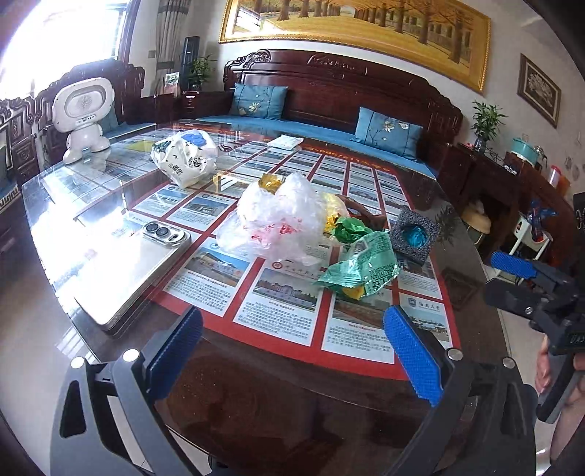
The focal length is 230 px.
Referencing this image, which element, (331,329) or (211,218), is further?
(211,218)

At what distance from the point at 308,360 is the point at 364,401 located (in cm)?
6.1

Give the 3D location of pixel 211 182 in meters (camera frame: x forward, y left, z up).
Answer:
(0.397, 0.155, 0.117)

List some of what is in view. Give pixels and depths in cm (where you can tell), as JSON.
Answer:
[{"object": "glass tabletop", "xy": [109, 204]}, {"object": "crumpled clear plastic bag", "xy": [277, 216]}, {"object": "printed white bag", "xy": [184, 159], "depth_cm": 36.6}, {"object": "crumpled green paper", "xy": [348, 228], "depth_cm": 26.9}, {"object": "silver phone", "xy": [124, 271], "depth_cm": 18.9}]

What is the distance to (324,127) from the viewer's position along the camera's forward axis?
5.464 feet

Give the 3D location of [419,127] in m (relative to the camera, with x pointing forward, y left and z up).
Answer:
(1.330, -0.944, 0.875)

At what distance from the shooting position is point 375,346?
7.38 inches

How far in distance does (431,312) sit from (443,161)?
3.932 ft

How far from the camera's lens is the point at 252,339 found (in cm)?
17.8

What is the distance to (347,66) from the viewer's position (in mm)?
1343

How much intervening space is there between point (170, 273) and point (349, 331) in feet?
0.638

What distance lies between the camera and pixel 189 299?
19.7 centimetres

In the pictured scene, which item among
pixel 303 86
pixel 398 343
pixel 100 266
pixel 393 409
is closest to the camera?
pixel 398 343

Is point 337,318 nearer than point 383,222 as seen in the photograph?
Yes

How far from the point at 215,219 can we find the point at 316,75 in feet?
5.930

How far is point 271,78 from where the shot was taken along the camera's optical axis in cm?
159.3

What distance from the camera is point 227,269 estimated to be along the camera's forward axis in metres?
0.237

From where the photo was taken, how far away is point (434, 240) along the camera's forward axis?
27.5cm
